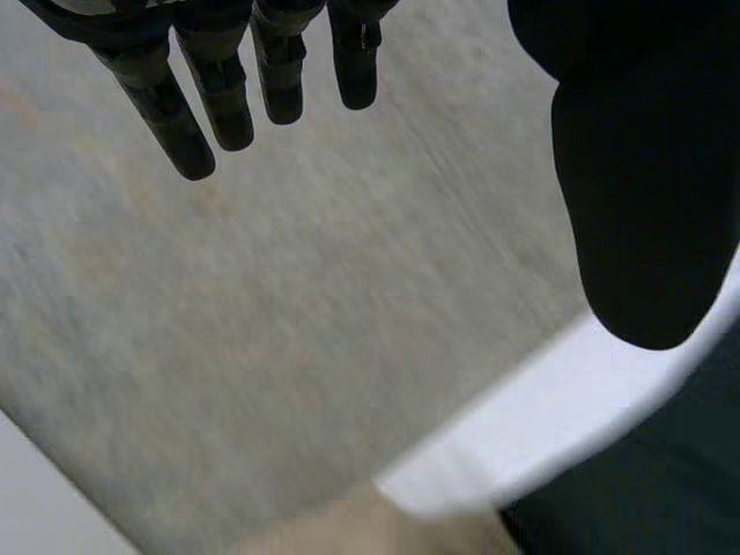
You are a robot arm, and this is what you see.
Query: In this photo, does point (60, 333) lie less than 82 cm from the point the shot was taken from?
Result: yep
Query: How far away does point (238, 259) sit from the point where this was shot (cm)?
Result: roughly 52.2 cm
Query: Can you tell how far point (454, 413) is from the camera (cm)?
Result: roughly 58.5 cm
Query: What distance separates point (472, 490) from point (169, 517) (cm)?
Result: roughly 36.3 cm
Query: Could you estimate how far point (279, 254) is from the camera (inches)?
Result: roughly 20.8 in
